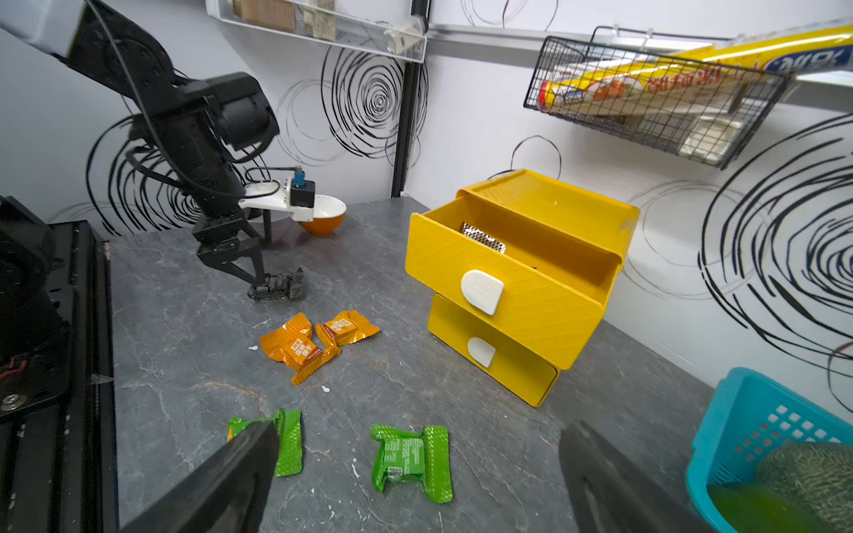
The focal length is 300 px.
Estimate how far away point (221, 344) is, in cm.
39.5
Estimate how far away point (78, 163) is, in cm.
52.1
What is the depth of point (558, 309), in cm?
23.7
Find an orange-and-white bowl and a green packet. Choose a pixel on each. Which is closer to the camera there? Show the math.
Orange-and-white bowl: at (321, 228), depth ≈ 63.8 cm
Green packet: at (413, 458), depth ≈ 30.6 cm
Compare the depths: 30.6 < 63.8
Closer to the camera: green packet
